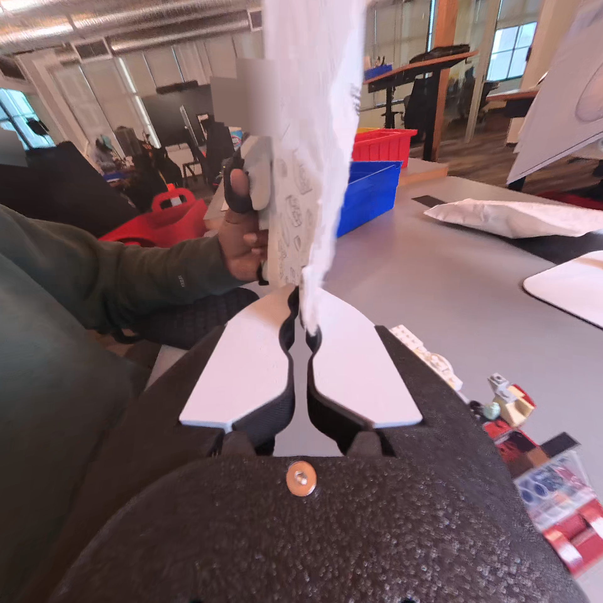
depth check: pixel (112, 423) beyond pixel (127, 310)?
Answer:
Nope
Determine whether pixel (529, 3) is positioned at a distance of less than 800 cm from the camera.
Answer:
Yep
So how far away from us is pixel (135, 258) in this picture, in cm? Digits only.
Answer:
35.7
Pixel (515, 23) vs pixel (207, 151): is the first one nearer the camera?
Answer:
Nope
